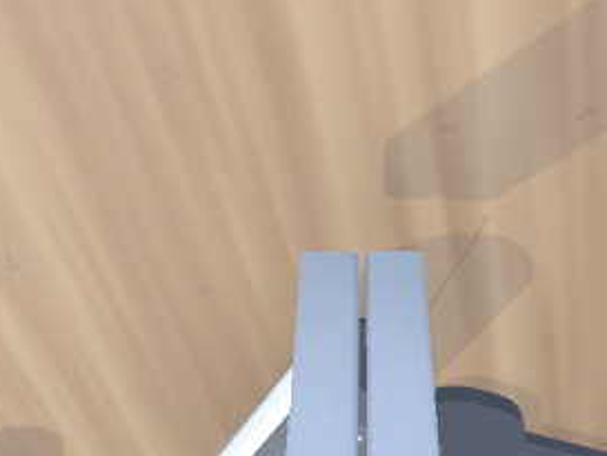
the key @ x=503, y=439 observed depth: 0.16 m
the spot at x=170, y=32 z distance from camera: 0.11 m
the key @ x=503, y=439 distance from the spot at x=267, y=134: 0.08 m
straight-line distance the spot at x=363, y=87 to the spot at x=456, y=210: 0.03 m
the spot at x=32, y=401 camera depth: 0.17 m
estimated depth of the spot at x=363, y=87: 0.12 m
